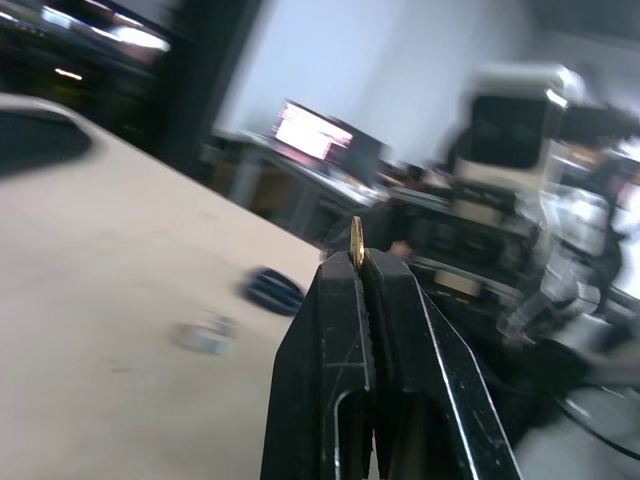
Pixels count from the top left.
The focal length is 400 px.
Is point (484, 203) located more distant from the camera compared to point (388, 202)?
No
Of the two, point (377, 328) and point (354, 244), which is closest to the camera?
Closer: point (377, 328)
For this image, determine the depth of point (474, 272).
That's 17.9 centimeters.
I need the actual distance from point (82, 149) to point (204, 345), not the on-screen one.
I get 37.8 centimeters.
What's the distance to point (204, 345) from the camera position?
I'd say 32.7 centimeters.
